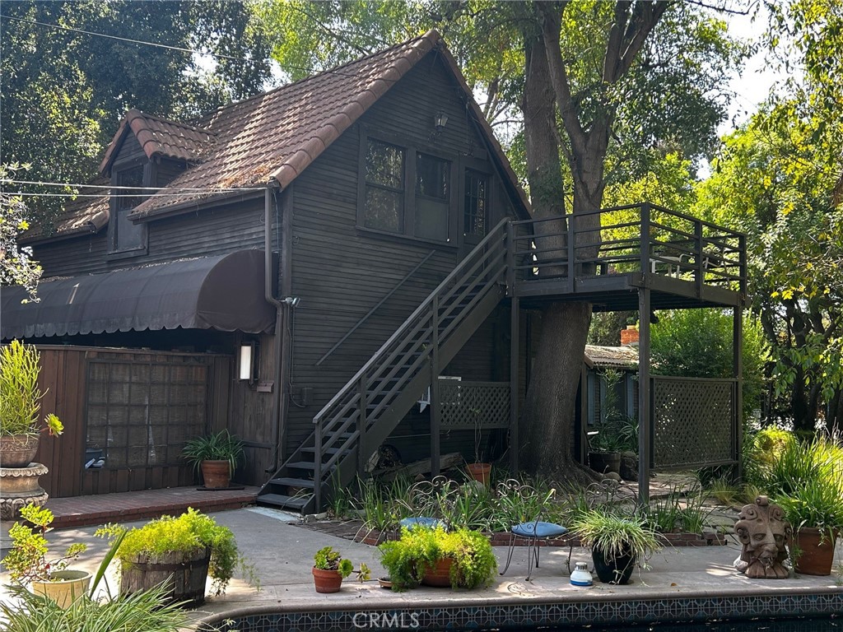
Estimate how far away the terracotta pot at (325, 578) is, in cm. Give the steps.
Opposite edges: (313, 579), (342, 579)
Real size: about 24.7 cm
Apparent size = 342 - 313 = 29 px
Focal length: about 870 px
Depth = focal length * real size / apparent size = 870 * 24.7 / 29 = 741.0 cm
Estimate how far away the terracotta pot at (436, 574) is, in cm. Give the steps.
Opposite edges: (422, 579), (451, 578)
Real size: about 25.8 cm
Apparent size = sqrt((451 - 422)^2 + (579 - 578)^2) = 29 px
Depth = focal length * real size / apparent size = 870 * 25.8 / 29 = 774.0 cm
